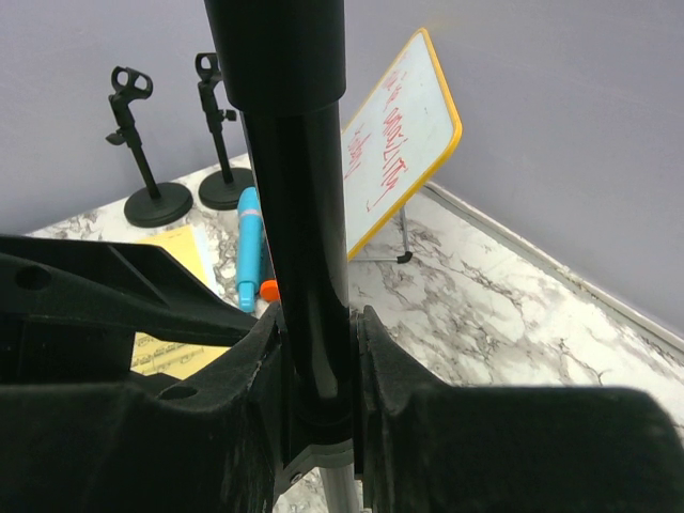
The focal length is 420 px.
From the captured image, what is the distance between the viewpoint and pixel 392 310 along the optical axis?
532 millimetres

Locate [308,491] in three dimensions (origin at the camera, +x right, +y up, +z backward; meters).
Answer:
(-0.034, -0.213, -0.382)

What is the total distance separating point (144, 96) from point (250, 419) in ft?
2.184

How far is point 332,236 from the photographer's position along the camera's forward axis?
0.092m

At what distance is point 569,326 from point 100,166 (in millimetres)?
783

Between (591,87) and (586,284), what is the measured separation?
24.9cm

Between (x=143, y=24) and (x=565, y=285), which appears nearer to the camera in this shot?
(x=565, y=285)

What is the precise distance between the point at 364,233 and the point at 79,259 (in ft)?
0.945

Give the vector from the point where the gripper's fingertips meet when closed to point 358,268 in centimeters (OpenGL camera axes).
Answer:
(2.4, 0.7, -43.8)

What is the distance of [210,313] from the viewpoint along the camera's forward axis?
0.158m

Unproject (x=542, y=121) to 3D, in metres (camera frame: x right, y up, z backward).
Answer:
(0.241, 0.169, -0.509)

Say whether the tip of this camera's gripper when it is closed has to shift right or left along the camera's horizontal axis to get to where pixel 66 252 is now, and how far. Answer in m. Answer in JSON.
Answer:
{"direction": "left", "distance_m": 0.103}

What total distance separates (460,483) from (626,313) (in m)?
0.591

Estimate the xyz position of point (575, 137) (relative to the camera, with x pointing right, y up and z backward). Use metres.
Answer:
(0.268, 0.142, -0.483)

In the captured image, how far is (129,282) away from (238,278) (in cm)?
38.6

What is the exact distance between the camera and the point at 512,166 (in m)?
0.579

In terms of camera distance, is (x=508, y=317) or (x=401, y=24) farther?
(x=401, y=24)

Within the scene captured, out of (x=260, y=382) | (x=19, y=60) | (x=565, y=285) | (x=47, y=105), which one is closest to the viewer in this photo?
(x=260, y=382)

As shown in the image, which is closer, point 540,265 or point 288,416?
point 288,416

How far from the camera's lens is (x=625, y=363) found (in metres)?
0.462

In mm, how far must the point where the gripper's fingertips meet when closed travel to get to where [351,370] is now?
33

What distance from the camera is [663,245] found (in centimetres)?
45.7

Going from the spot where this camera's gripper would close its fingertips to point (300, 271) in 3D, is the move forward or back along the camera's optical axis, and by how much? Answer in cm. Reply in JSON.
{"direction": "back", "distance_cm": 5.4}

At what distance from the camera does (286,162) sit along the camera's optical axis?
78 millimetres

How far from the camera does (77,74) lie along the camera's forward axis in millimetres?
645

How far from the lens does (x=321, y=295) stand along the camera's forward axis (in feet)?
0.329

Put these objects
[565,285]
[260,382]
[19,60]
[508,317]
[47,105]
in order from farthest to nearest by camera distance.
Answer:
[47,105] → [19,60] → [565,285] → [508,317] → [260,382]
